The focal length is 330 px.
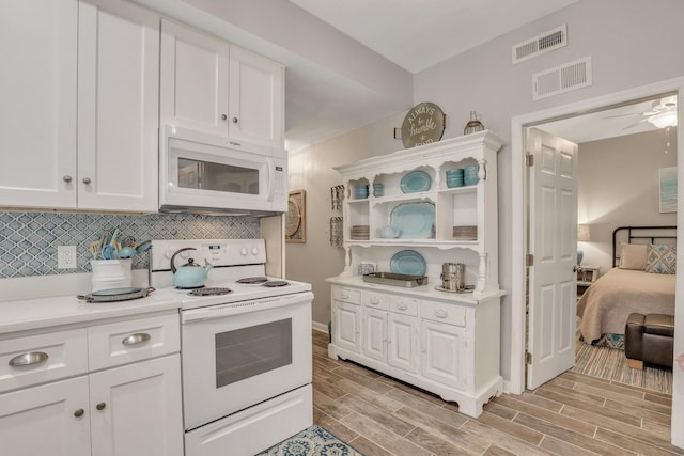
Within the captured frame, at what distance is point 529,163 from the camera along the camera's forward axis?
8.86 ft

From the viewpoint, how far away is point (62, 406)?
53.6 inches

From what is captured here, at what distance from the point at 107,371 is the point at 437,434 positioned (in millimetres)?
1912

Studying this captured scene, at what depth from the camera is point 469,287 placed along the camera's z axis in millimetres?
2719

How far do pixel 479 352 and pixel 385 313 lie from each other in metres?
0.81

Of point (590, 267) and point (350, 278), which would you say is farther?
point (590, 267)

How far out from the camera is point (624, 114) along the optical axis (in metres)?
3.99

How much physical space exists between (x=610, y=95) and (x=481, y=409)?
2333 mm

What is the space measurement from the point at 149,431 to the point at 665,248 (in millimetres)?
6437

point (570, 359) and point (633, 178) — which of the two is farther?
point (633, 178)

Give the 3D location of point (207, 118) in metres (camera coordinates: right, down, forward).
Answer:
(-0.83, -0.68, 2.05)

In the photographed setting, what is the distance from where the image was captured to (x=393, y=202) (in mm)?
3307

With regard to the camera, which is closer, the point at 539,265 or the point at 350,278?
the point at 539,265

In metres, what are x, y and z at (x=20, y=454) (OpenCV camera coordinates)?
(-1.24, 0.87, 1.28)

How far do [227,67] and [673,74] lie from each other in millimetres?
2747

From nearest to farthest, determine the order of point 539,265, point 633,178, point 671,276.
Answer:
1. point 539,265
2. point 671,276
3. point 633,178

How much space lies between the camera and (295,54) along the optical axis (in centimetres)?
236

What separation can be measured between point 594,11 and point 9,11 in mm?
3360

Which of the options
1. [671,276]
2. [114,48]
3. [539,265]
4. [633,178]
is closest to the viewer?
[114,48]

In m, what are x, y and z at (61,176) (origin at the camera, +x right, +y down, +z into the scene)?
(-1.35, -0.25, 1.59)

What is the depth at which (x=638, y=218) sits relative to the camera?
5.43m

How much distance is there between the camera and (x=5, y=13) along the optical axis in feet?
4.84

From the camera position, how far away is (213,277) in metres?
2.30
